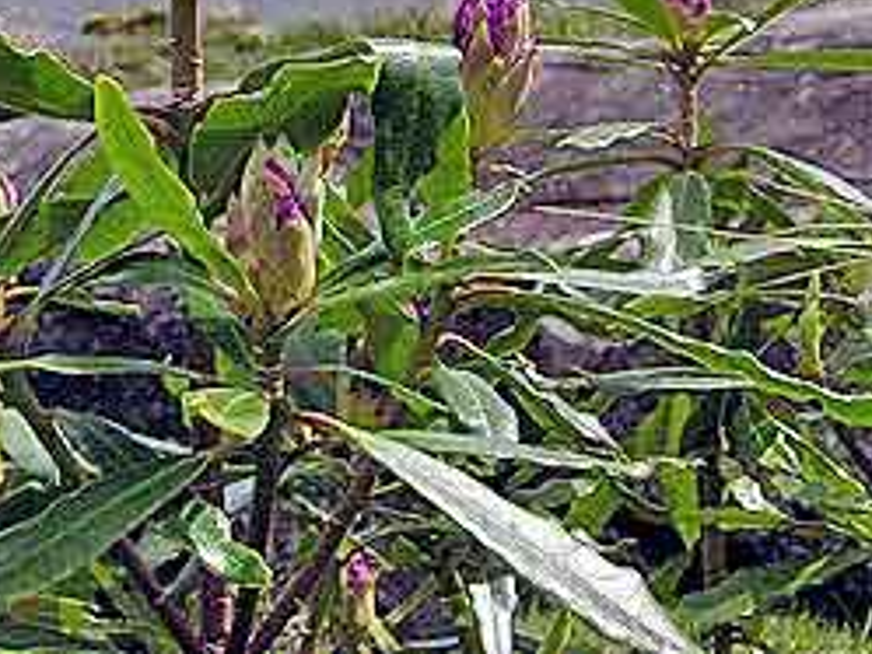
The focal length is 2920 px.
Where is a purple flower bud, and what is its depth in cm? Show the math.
Location: (278, 229)
Edges: (274, 152), (281, 320)
Size in the image = sqrt((281 - 274)^2 + (320 - 152)^2) = 168 px
Real size ≈ 5.1 cm
Distance = focal length * real size / size in the image = 2920 * 5.1 / 168 = 88.6 cm
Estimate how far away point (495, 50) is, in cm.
102.3
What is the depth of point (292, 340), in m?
0.906
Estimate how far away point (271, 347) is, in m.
0.904
